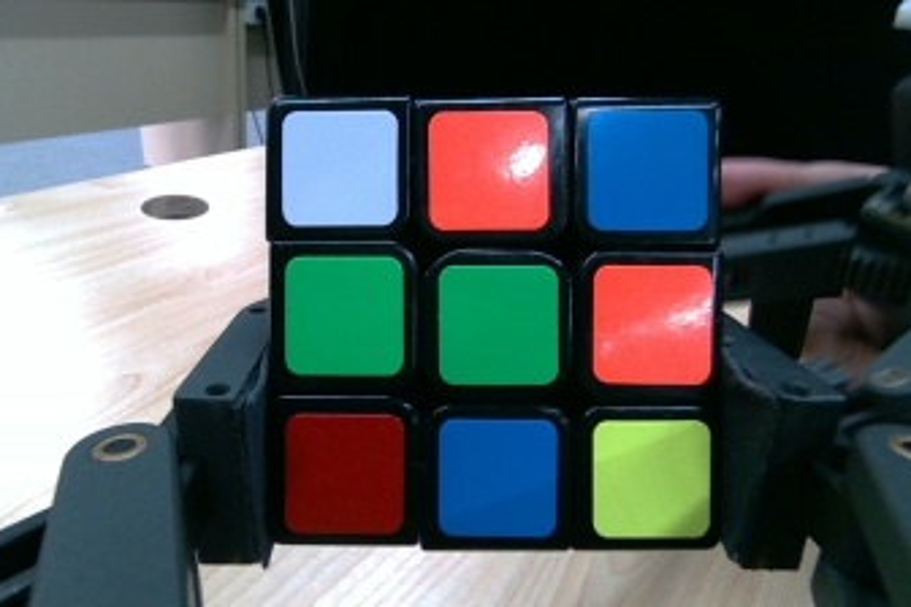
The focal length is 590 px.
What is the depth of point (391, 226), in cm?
7.6
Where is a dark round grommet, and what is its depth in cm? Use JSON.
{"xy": [172, 207], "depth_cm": 45.2}
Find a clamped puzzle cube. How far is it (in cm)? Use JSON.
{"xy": [492, 226], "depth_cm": 7.5}
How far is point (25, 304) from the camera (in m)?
0.323
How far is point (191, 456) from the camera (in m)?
0.071
